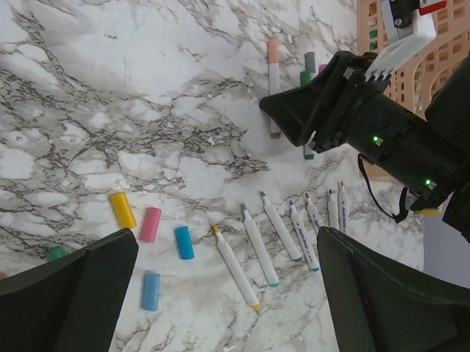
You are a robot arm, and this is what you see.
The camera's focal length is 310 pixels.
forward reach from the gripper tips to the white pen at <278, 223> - 14 cm
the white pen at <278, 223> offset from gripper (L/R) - Right: 5 cm
